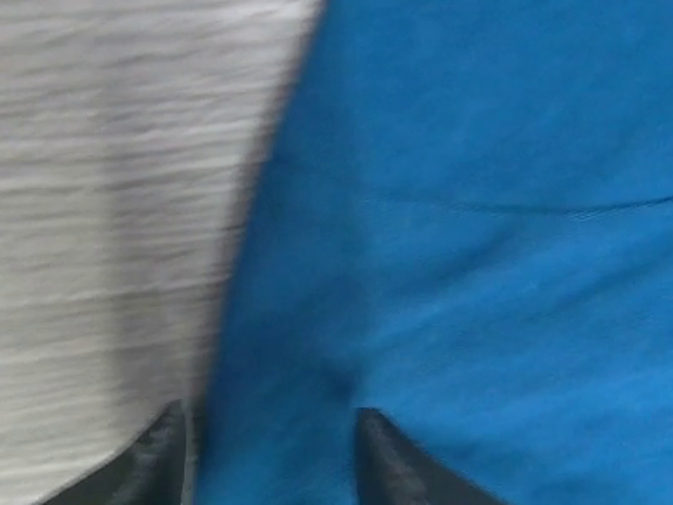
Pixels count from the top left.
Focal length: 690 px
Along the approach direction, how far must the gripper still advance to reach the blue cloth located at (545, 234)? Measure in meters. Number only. 0.033
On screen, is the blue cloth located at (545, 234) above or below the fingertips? above
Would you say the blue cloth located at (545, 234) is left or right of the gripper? right
